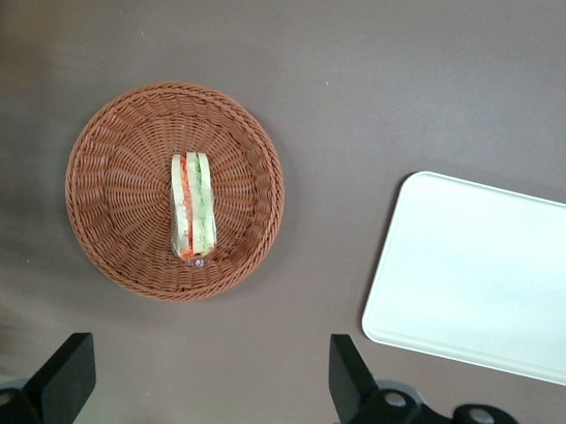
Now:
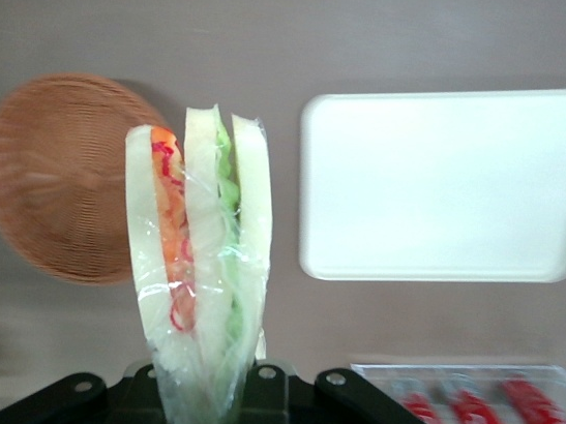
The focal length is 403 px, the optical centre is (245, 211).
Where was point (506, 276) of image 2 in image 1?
[544, 380]
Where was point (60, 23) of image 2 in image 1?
[196, 39]
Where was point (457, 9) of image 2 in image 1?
[554, 129]
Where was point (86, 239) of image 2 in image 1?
[151, 249]
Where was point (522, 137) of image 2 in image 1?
out of view
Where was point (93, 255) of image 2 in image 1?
[155, 268]
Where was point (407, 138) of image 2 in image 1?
[484, 228]
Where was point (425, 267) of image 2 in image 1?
[472, 353]
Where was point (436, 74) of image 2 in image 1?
[523, 179]
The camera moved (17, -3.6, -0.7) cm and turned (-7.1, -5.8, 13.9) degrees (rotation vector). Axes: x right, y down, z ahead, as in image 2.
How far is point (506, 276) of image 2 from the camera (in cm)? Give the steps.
In image 1: (544, 380)
Lens distortion: small
Without the rotation = (544, 380) rotated by (7.1, 5.8, -13.9) degrees = (629, 252)
Shift in x = 629 − 506 = 123 px
Pixels from centre = 629 − 245 = 384 px
Depth = (focal length × move right − pixels from centre × move ahead) ÷ shift = (403 × 17 − 384 × (-0.7)) ÷ 123 = (6851 − (-268.8)) ÷ 123 = 7119.8 ÷ 123 = 57.9 cm
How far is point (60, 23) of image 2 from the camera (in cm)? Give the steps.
In image 1: (196, 39)
Lens distortion: small
Without the rotation = (196, 39) rotated by (7.1, 5.8, -13.9) degrees = (187, -7)
Shift in x = 187 − 60 = 127 px
Pixels from centre = 187 − 245 = -58 px
Depth = (focal length × move right − pixels from centre × move ahead) ÷ shift = (403 × 17 − (-58) × (-0.7)) ÷ 127 = (6851 − 40.6) ÷ 127 = 6810.4 ÷ 127 = 53.6 cm
